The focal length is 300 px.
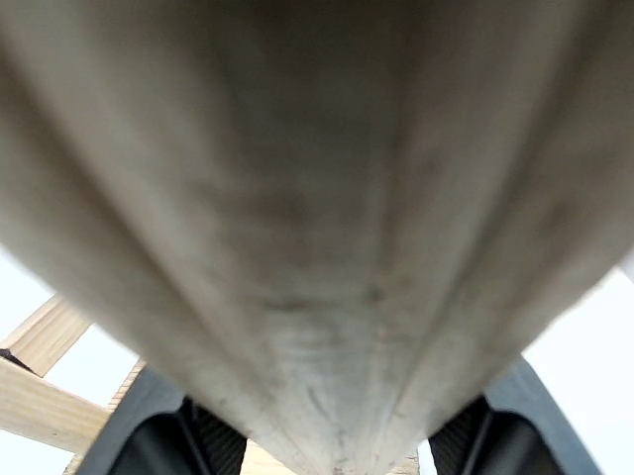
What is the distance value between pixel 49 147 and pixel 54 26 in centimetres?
1.4

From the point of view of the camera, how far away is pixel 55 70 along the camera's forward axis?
0.110ft

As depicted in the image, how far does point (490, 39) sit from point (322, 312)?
41 mm

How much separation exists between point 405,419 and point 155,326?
5.1 cm

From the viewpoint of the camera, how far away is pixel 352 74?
34 millimetres

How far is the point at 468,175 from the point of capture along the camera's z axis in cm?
3.9

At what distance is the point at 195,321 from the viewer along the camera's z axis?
0.165 feet

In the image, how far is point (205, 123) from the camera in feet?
0.118

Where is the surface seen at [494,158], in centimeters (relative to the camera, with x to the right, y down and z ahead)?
(2.1, -1.3, 3.8)

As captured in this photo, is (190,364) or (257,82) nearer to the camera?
(257,82)

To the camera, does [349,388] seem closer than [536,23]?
No

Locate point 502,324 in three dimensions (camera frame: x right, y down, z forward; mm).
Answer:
(29, 11, 50)

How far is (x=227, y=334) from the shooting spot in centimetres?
5.2

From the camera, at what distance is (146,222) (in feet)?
0.138

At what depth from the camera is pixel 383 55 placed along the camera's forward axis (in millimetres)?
33

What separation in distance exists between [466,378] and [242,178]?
0.171 feet

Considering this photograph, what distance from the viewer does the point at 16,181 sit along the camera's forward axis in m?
0.039

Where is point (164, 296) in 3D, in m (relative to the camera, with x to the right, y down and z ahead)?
(-0.026, 0.006, 0.048)

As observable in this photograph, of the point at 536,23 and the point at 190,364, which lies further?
the point at 190,364

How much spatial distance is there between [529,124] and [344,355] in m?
0.043

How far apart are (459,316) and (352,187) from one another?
28 mm
